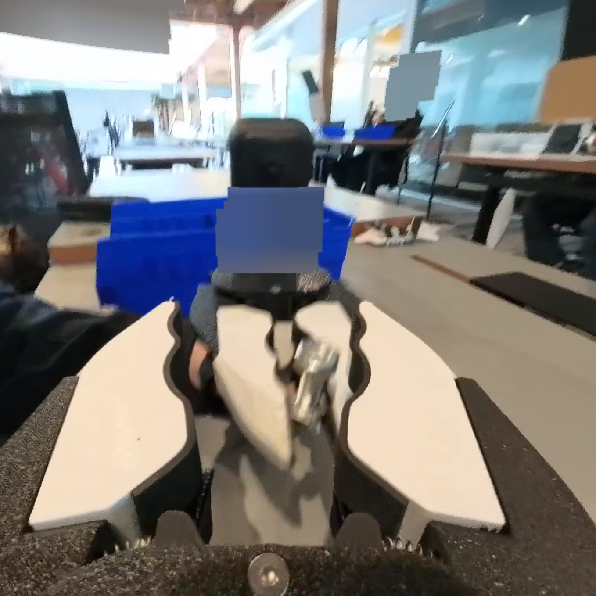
Question: Is the surface at (59, 255) nearer the camera than the surface at (494, 12), or is it the reverse? Reply in plain English.
Answer: The surface at (59, 255) is closest.

Question: what is distance of the surface at (477, 311) to the camera
(in mm) Reply in plain English.
Answer: Roughly 447 millimeters.

Question: Straight-line distance, the surface at (477, 311) to the surface at (16, 536)? (in mm) Reply in plain English.
Answer: roughly 475 millimeters

Question: For the surface at (16, 536) and the surface at (110, 107), which is farther from the camera? Reply in plain English.
Answer: It's the surface at (110, 107).

Question: Depth to the surface at (62, 496), please. (in mm) Reply in plain English.
Answer: Roughly 55 millimeters.

